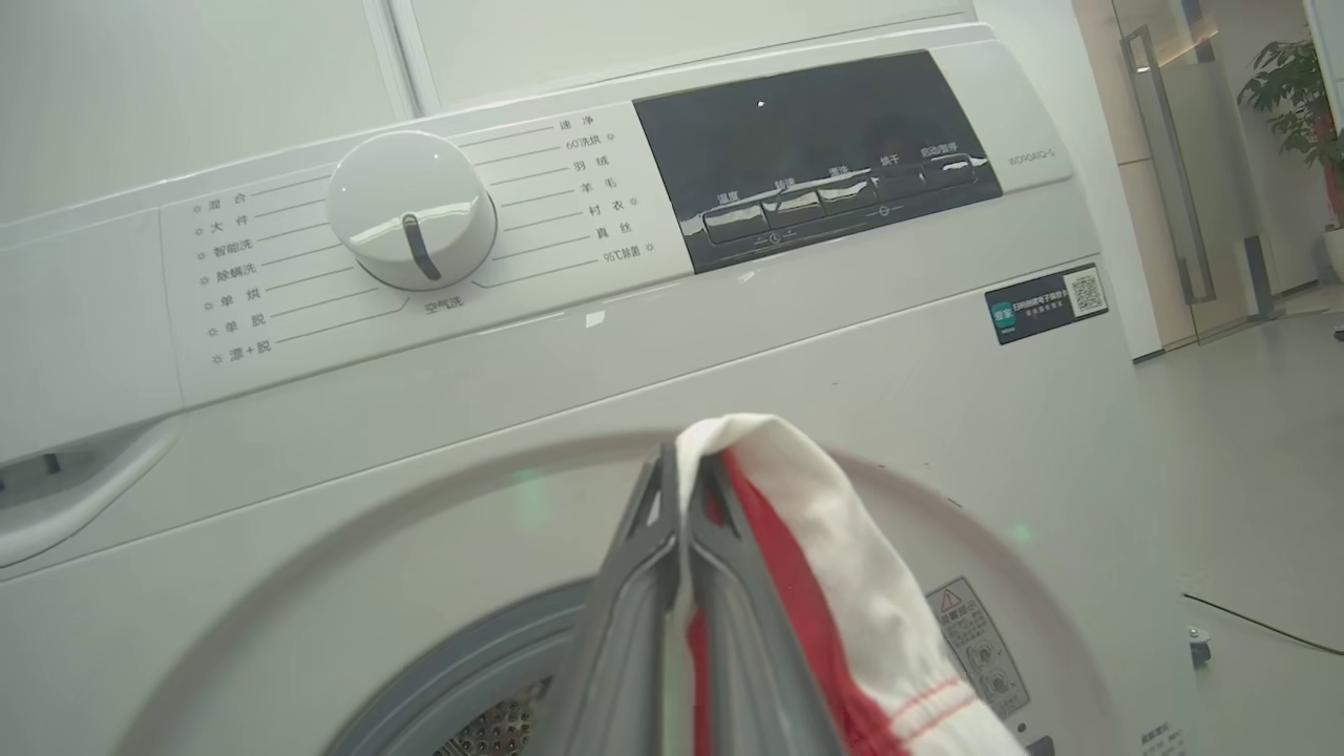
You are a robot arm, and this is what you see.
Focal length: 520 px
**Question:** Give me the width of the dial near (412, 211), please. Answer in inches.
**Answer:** 1.9 inches.

